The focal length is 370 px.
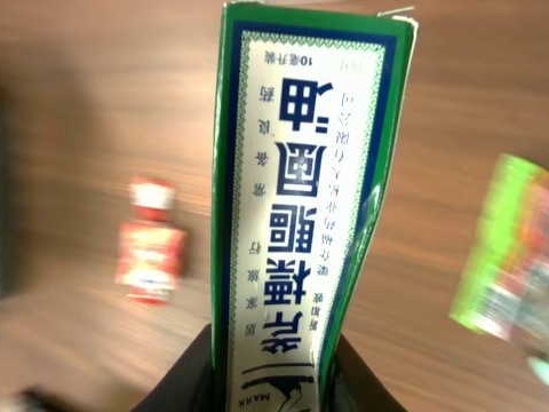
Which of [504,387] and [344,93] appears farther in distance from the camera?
[504,387]

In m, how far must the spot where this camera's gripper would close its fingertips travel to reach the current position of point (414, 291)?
0.274

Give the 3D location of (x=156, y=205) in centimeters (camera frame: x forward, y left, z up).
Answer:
(43.2, 13.8, 0.1)

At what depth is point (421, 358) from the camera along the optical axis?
0.339 metres

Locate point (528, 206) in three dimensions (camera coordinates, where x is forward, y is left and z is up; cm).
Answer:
(28.9, -19.9, 0.0)

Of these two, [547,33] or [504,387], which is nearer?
[547,33]

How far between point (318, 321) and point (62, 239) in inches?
20.77

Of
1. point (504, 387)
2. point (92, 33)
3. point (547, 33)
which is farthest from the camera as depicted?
point (92, 33)

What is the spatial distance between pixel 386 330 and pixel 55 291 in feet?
1.496

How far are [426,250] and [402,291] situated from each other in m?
0.044

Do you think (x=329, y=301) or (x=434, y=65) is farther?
(x=434, y=65)

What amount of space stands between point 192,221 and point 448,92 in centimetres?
28.4

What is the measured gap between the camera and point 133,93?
1.403ft

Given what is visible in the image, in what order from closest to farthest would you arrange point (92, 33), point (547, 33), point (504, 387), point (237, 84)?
point (237, 84)
point (547, 33)
point (504, 387)
point (92, 33)

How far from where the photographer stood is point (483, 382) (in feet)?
1.053

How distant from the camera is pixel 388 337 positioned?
0.348 metres

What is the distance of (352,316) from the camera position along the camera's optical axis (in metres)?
0.359

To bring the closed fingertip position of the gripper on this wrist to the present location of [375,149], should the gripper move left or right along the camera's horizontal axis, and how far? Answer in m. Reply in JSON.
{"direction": "right", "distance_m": 0.018}

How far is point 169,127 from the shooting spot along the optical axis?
0.414m

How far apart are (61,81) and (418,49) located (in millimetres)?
427

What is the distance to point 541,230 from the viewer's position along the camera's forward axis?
29.1 cm

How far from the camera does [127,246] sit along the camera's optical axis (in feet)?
1.376

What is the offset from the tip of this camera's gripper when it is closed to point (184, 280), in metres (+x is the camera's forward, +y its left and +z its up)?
(0.338, 0.104, -0.053)

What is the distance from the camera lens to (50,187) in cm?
50.2

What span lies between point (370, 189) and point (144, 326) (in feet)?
1.532

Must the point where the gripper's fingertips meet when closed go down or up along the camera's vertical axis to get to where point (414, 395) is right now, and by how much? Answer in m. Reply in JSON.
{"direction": "down", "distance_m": 0.142}

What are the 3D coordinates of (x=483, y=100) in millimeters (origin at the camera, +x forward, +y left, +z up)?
(294, -166, 84)
